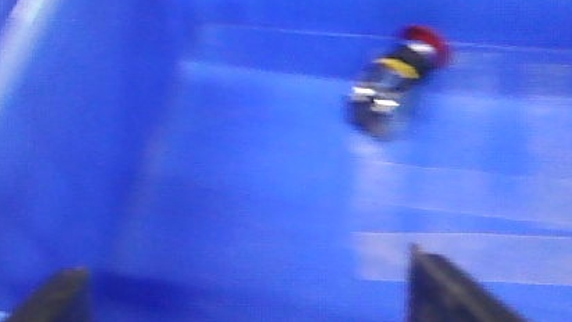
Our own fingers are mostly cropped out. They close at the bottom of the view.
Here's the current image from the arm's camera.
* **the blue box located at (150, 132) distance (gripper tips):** 36 centimeters
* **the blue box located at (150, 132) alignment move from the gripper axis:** left by 6 centimeters, down by 10 centimeters
